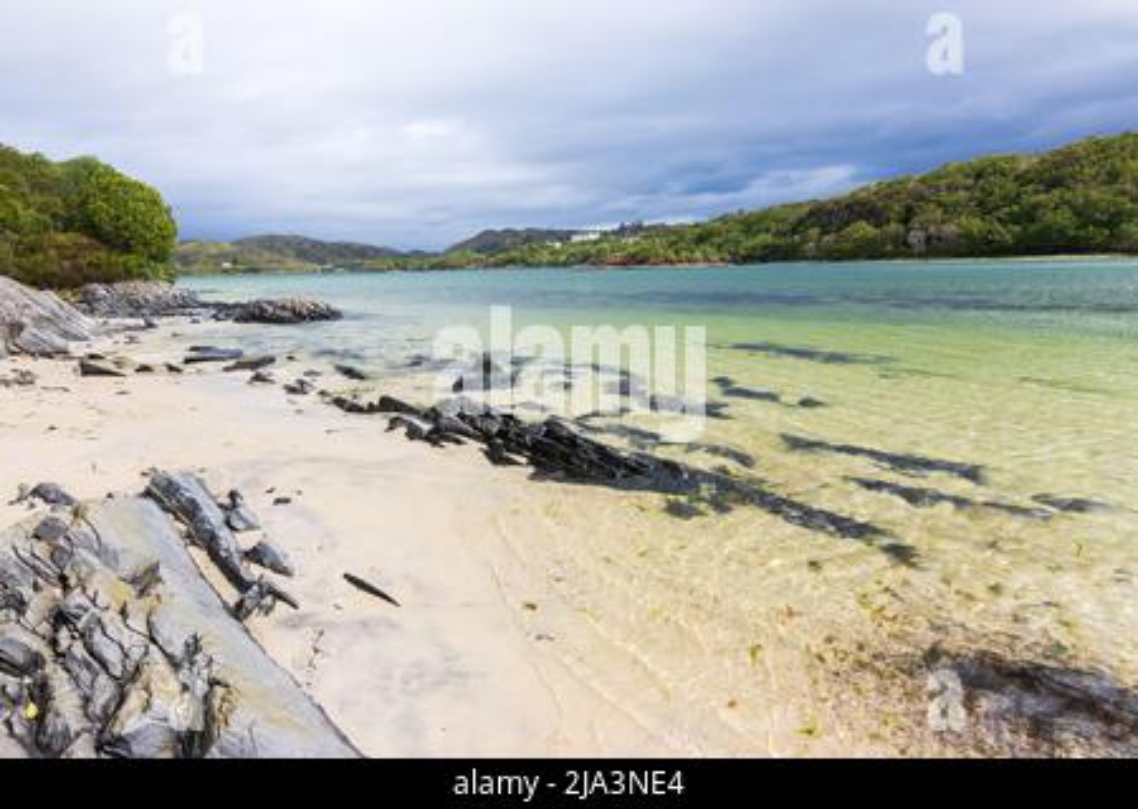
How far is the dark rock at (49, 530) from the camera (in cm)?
691.8
